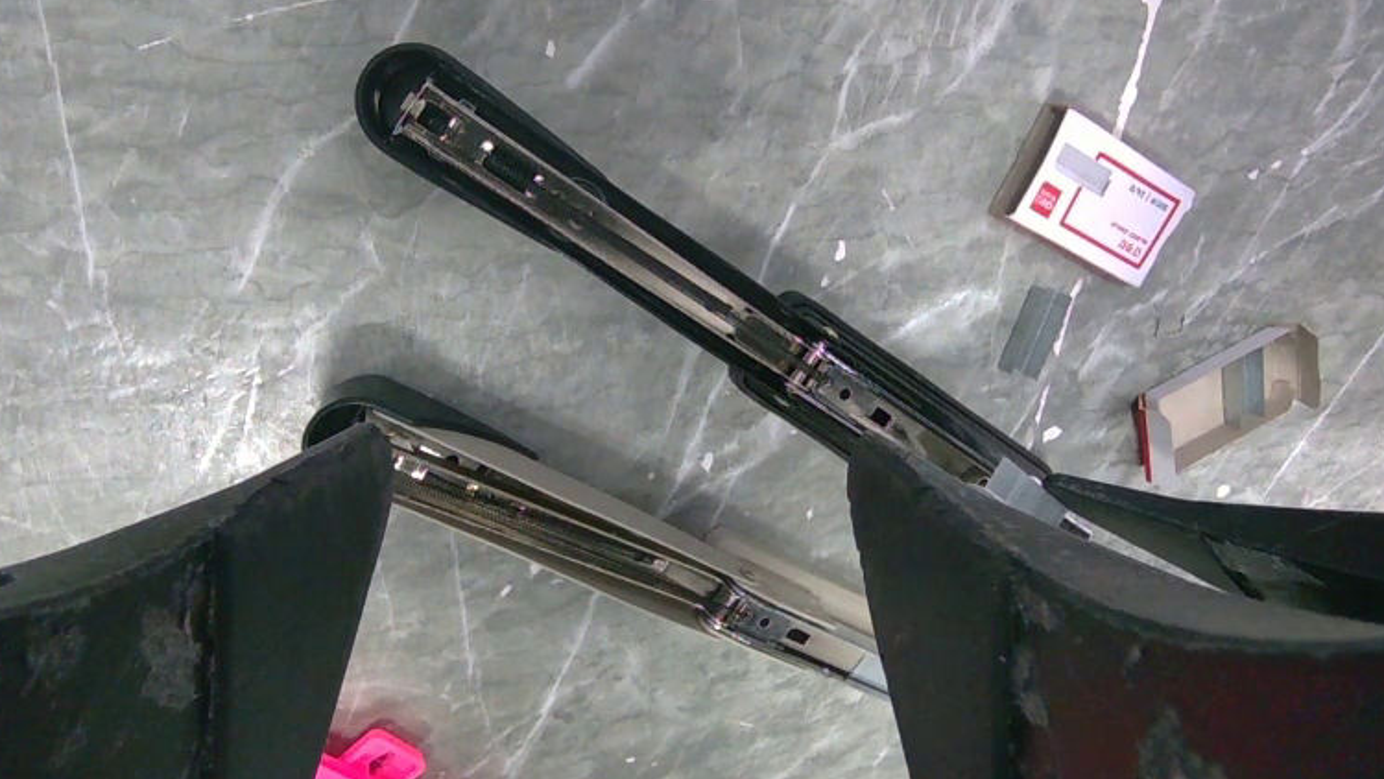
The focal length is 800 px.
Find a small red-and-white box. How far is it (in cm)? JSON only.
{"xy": [1089, 196], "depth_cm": 26.5}
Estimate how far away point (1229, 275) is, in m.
0.311
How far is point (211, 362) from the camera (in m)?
0.216
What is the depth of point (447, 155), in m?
0.196
